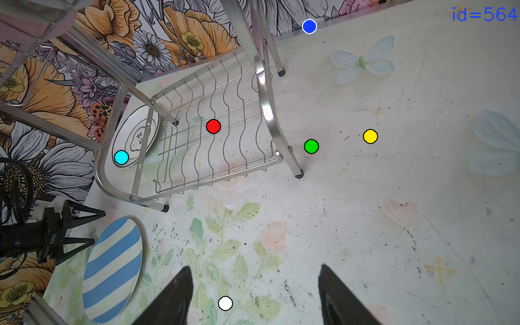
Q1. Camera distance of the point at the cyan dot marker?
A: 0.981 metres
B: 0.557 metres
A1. B: 0.557 metres

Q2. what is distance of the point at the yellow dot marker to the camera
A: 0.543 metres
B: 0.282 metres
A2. B: 0.282 metres

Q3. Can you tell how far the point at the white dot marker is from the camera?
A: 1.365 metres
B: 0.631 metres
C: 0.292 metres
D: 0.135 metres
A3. C: 0.292 metres

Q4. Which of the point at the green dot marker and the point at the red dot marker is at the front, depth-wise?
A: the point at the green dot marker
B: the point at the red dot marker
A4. A: the point at the green dot marker

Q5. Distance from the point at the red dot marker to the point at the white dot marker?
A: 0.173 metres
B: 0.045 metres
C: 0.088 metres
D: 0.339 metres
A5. D: 0.339 metres

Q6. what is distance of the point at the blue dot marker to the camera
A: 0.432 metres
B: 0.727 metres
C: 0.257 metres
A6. A: 0.432 metres

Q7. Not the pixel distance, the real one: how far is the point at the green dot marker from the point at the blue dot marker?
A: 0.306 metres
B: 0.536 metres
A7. A: 0.306 metres

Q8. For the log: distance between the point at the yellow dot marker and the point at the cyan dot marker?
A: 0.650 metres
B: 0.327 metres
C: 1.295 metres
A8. A: 0.650 metres

